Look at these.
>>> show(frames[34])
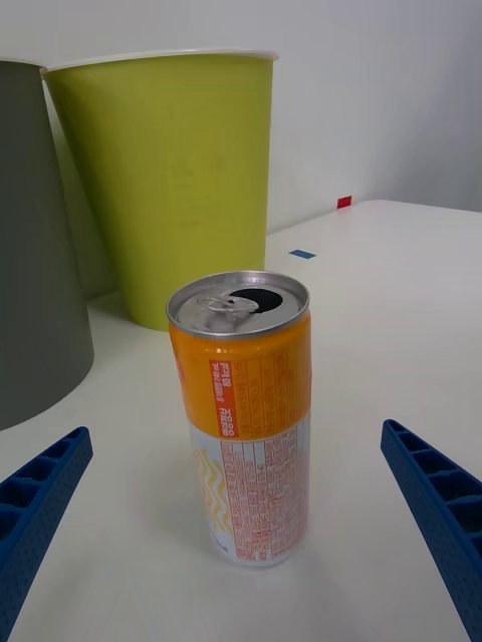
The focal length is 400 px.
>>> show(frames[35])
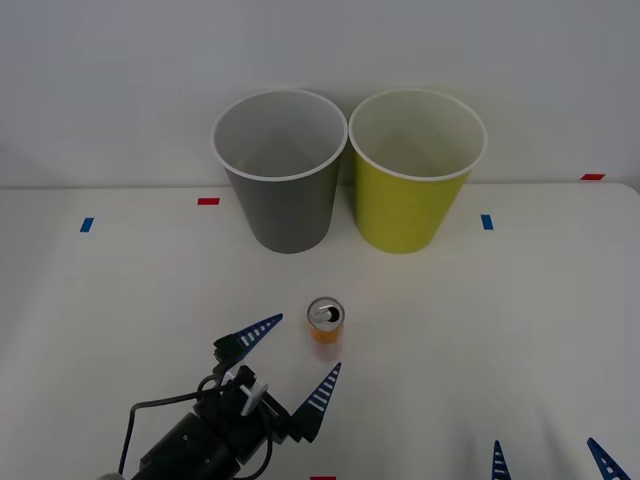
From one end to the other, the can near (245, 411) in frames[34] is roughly 5.3 inches.
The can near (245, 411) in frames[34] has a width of 1.8 inches.
